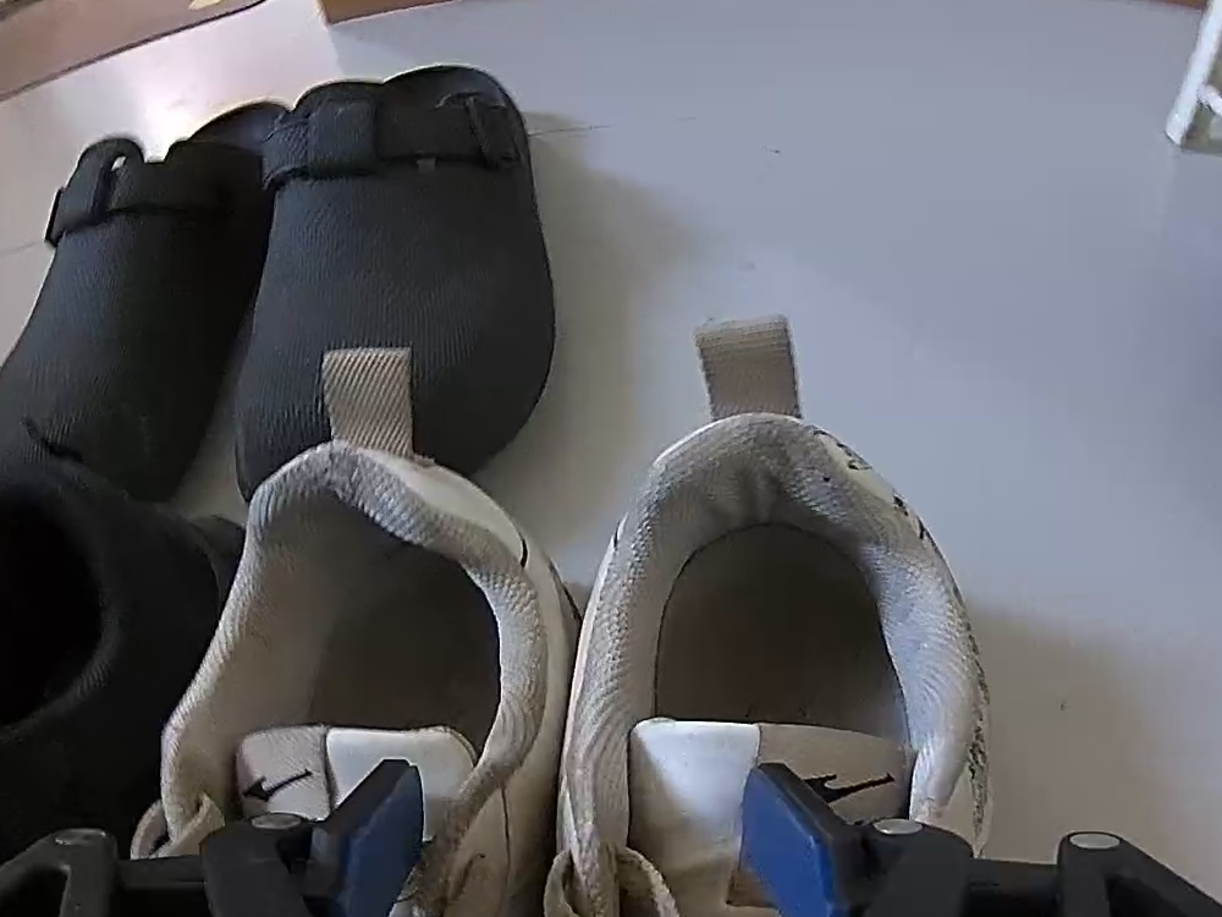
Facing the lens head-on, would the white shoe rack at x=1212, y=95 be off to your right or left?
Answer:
Left
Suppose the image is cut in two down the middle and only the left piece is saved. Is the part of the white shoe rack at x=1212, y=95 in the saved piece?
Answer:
No
